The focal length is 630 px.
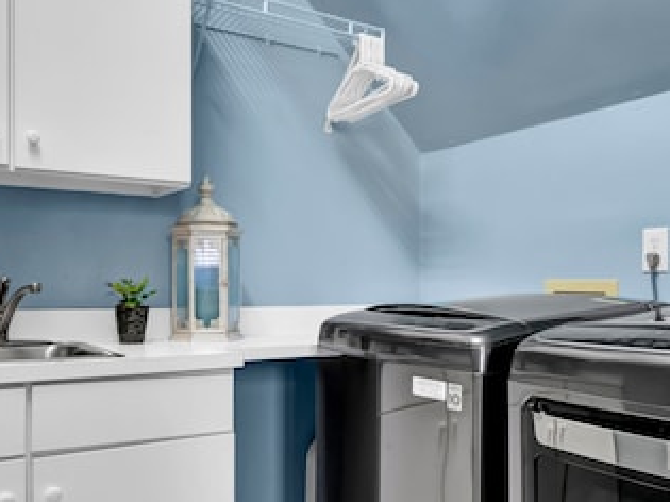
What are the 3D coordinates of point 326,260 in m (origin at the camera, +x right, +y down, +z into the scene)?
(-0.03, 0.04, 2.47)

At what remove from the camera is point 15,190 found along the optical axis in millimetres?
1940

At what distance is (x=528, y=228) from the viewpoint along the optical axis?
7.31 feet

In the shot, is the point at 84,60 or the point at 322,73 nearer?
the point at 84,60

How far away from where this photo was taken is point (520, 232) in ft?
7.41

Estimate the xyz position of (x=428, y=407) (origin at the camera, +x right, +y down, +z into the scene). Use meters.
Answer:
(0.19, 0.32, 1.27)

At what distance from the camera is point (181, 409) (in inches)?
60.6

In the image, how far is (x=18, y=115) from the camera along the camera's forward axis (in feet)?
5.49

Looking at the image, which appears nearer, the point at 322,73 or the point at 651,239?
the point at 651,239

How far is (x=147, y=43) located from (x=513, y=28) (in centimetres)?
110

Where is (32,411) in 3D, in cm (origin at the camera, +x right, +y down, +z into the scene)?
(-64, 35, 137)

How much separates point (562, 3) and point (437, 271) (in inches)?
44.7

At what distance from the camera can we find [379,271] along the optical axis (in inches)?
102

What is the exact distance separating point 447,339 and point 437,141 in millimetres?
1522

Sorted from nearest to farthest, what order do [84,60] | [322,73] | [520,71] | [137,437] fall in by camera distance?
[137,437] < [84,60] < [520,71] < [322,73]

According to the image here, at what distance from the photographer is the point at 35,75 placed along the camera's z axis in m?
1.69

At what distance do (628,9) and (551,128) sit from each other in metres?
0.50

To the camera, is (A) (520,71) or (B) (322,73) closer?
(A) (520,71)

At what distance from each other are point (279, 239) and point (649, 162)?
1267mm

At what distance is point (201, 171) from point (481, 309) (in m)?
1.17

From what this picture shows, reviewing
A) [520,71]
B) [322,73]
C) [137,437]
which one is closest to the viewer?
[137,437]

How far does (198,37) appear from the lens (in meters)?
2.26

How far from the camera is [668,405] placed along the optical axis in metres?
0.83
